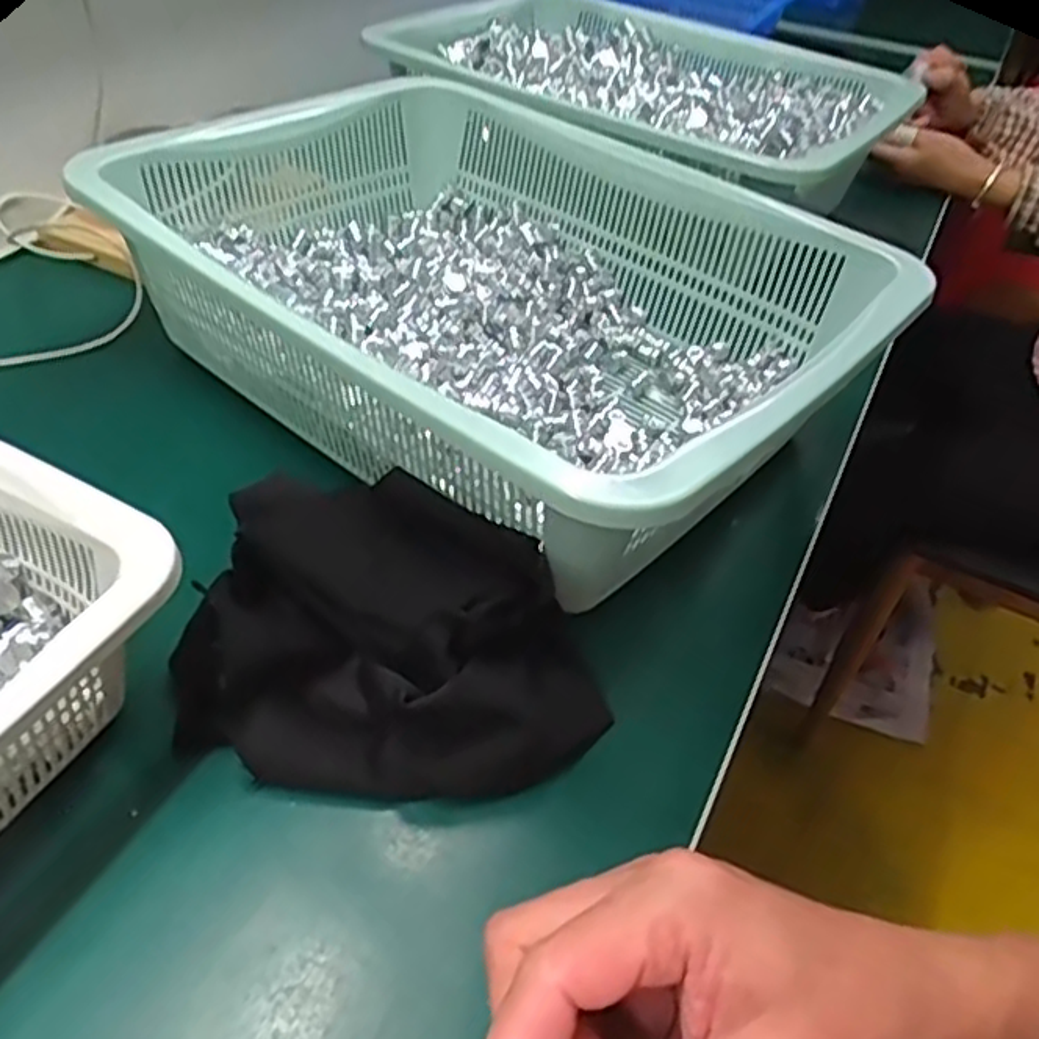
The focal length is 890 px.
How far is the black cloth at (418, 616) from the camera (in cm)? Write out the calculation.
Edges: (173, 699), (606, 699)
Physical span ≈ 18.9 cm
Apparent span = 606 − 173 = 433 px
Distance = focal length × physical span ÷ apparent span = 890 × 18.9 ÷ 433 = 38.8 cm
